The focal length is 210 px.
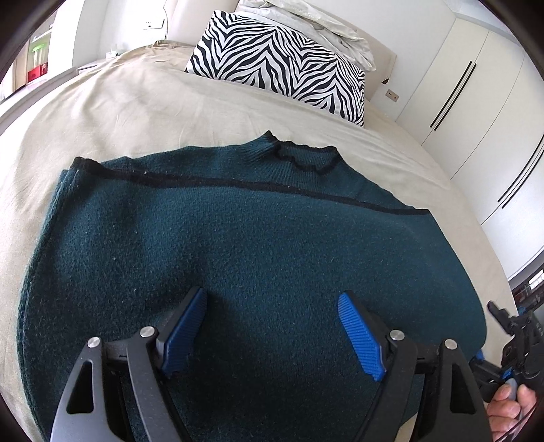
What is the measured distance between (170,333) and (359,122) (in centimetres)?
71.5

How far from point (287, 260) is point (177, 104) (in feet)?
0.953

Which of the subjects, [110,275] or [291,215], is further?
[291,215]

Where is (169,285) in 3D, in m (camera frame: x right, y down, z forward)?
(-0.055, 0.029, 0.100)

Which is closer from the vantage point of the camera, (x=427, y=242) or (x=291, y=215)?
(x=291, y=215)

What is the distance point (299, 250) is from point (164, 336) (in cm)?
9.7

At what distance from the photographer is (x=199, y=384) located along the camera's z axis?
7.6cm

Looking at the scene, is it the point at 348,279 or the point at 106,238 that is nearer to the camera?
the point at 106,238

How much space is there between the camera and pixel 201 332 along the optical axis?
93mm

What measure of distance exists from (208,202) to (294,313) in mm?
91

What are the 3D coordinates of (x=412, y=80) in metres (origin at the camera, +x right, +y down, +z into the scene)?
(1.396, -1.506, 1.268)

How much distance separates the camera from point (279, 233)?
141 millimetres

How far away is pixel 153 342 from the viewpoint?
6.4 cm

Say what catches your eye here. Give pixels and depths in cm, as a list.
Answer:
- bed (135, 112): 20.7 cm
- sweater (237, 245): 12.7 cm
- pillow (282, 64): 44.6 cm

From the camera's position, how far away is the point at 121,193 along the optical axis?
0.120 meters

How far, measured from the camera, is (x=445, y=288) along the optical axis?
16.8cm

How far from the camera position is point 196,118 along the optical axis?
0.784ft

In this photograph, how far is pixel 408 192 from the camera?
1.121 feet
